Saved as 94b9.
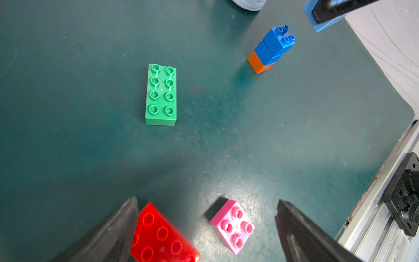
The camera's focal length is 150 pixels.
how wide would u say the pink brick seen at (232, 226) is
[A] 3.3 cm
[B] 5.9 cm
[A] 3.3 cm
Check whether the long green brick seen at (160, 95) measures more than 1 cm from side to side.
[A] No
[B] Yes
[B] Yes
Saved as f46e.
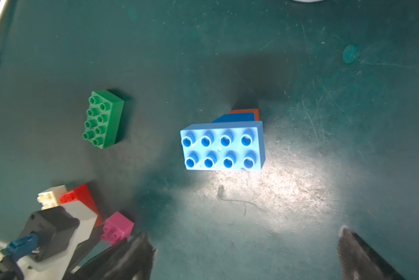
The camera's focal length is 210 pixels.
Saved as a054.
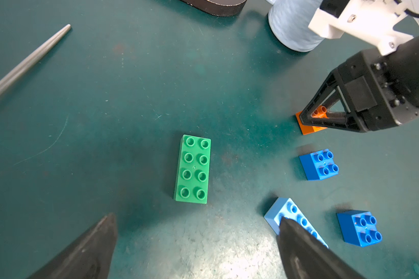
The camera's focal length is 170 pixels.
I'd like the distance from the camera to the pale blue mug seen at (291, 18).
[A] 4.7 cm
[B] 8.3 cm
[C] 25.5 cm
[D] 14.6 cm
[C] 25.5 cm
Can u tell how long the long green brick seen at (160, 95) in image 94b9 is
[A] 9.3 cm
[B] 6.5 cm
[B] 6.5 cm
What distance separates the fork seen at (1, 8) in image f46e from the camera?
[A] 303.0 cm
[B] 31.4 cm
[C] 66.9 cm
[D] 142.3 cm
[B] 31.4 cm
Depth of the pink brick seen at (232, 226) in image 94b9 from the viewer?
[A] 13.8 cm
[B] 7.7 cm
[A] 13.8 cm
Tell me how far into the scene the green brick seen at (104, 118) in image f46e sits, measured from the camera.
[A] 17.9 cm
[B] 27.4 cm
[B] 27.4 cm
